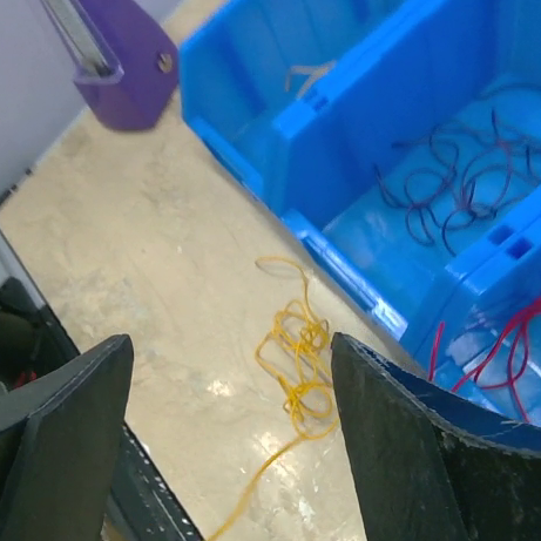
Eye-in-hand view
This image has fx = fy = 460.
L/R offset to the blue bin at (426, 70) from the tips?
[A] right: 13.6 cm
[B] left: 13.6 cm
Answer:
A
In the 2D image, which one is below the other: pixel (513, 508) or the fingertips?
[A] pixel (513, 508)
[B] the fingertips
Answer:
A
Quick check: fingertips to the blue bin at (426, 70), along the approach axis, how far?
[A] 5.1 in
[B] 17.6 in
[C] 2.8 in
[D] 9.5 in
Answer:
D
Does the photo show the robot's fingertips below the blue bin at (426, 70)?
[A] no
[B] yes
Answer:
B
